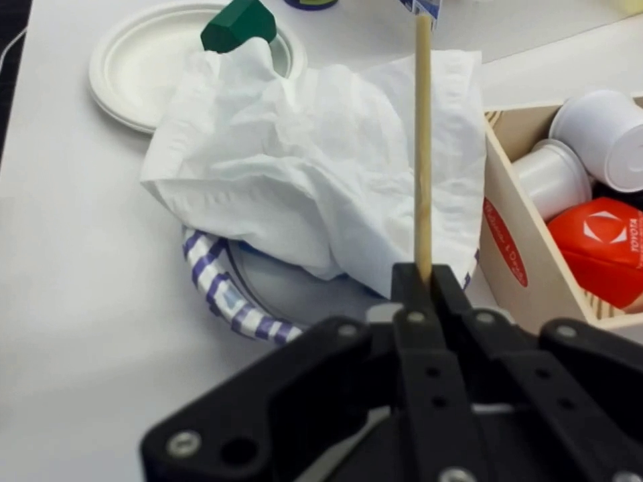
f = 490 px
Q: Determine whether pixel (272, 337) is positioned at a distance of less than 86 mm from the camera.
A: No.
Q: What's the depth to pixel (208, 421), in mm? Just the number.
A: 90
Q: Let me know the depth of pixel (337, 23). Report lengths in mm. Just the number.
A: 415
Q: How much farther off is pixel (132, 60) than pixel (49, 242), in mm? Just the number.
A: 86
